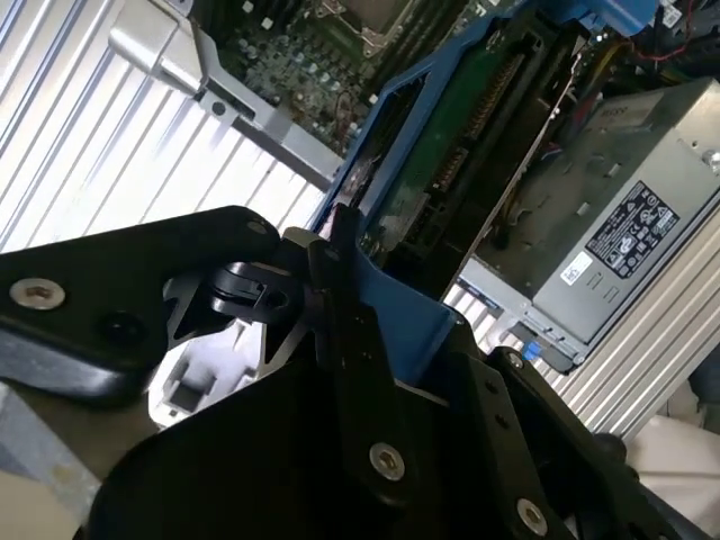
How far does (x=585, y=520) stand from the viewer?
86mm

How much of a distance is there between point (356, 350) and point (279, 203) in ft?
1.324

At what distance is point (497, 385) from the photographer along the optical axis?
0.098 m

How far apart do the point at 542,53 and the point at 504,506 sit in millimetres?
136

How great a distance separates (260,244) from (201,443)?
0.054 m

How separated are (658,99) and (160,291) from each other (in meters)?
0.429

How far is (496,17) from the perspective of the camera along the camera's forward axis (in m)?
0.153

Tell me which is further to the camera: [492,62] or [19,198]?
[19,198]

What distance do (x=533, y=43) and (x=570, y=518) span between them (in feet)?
0.446

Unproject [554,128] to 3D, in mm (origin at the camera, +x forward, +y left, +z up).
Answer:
(439, -194, 138)

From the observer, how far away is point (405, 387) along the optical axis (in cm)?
9.8

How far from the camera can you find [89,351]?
0.208 feet

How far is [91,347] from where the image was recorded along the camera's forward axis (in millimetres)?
64

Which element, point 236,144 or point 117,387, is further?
point 236,144

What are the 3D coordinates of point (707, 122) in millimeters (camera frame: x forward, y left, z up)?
(332, -263, 110)

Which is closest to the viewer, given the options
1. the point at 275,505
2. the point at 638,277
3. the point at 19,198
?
the point at 275,505

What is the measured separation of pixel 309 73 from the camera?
16.81 inches

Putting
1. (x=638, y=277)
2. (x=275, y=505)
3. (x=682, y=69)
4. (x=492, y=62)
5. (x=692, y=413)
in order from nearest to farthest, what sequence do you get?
(x=275, y=505)
(x=492, y=62)
(x=638, y=277)
(x=682, y=69)
(x=692, y=413)

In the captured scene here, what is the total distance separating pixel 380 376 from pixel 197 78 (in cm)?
27.0

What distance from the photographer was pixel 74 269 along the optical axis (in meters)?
0.074

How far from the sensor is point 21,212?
1.485 feet

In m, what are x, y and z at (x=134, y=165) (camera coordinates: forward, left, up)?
(0.449, 0.227, 0.104)
